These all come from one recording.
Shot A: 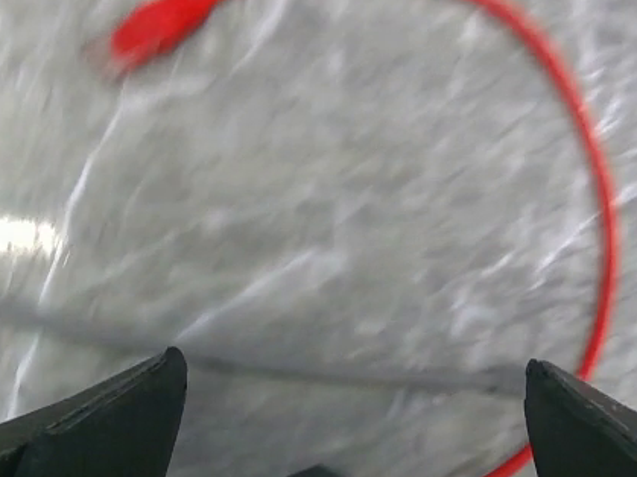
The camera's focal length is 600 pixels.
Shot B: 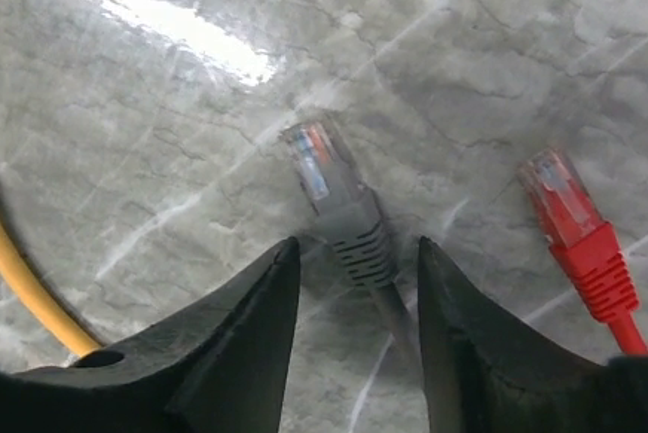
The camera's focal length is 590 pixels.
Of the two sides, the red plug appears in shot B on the right.
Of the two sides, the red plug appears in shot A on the left.
